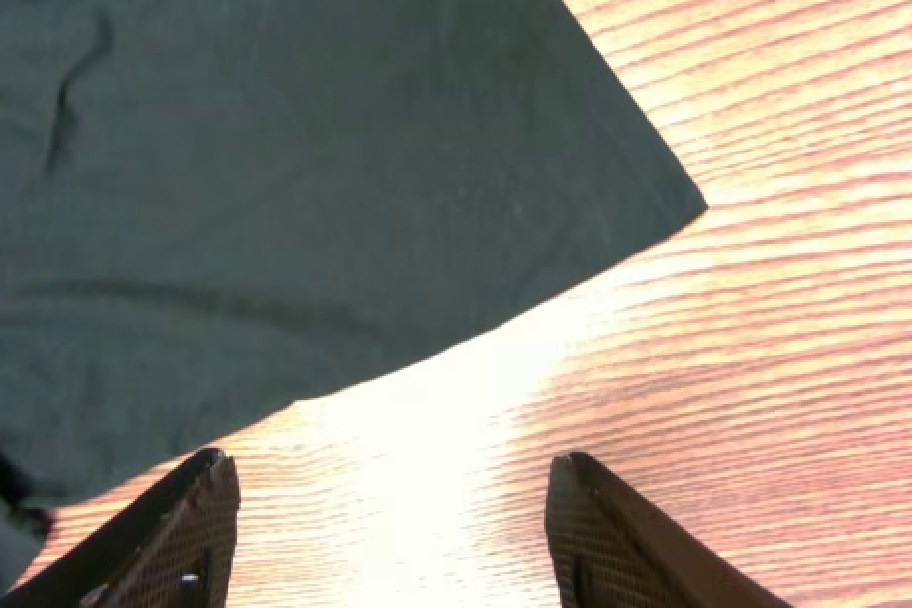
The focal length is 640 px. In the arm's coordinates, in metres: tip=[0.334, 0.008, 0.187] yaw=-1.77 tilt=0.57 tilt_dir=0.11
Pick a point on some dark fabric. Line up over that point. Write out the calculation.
Dark fabric: pixel (204, 143)
Going straight down, the gripper lands at: (476, 376)
Error right in the picture ≈ -0.138 m
Error up in the picture ≈ 0.114 m
Picture right, in the arm's axes = (cos(yaw), sin(yaw)) = (cos(-1.77), sin(-1.77)) = (-0.198, -0.980)
Picture up, in the arm's axes = (-sin(yaw), cos(yaw)) = (0.980, -0.198)
Move = error right × picture right + error up × picture up = -0.138 × (-0.198, -0.980) + 0.114 × (0.980, -0.198) = (0.139, 0.113) m
New position = tip + move = (0.334, 0.008) + (0.139, 0.113) = (0.473, 0.121) m
Distance to move = √(0.139² + 0.113²) = 0.179 m
Already lined up (within 0.02 m)? 0.179 ≥ 0.02, so no
